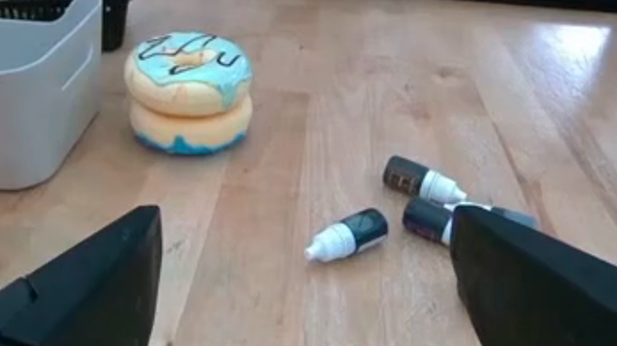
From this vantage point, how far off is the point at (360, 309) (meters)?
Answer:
0.287 meters
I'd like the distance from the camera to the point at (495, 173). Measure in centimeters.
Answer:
39.7 centimeters
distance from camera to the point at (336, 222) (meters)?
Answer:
0.338 meters
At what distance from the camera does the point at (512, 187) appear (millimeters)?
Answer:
385 millimeters
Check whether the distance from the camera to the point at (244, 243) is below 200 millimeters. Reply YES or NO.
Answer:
NO
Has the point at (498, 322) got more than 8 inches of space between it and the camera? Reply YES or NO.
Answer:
NO
